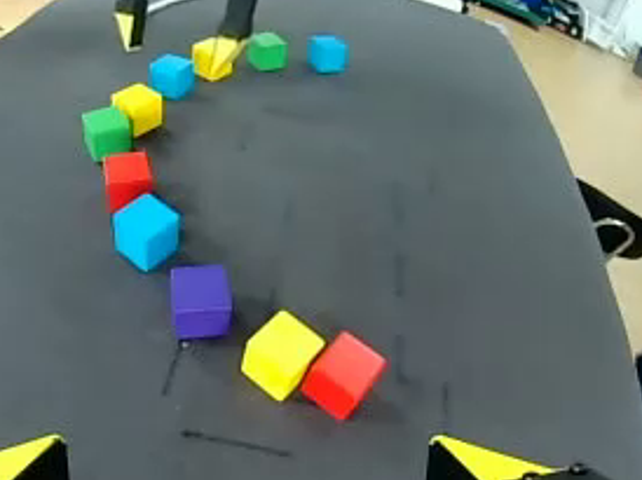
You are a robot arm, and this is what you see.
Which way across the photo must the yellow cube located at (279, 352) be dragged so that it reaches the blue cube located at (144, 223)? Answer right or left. Left.
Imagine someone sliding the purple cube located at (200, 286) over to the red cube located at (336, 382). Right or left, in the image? Right.
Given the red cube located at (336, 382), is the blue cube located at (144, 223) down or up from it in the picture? Up.
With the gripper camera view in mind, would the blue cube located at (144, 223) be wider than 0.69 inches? Yes.
